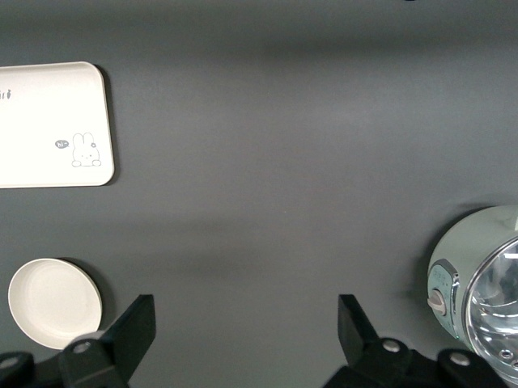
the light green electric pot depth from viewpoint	43 centimetres.
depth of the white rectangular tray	58 centimetres.
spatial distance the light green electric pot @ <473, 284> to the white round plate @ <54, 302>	77 centimetres.
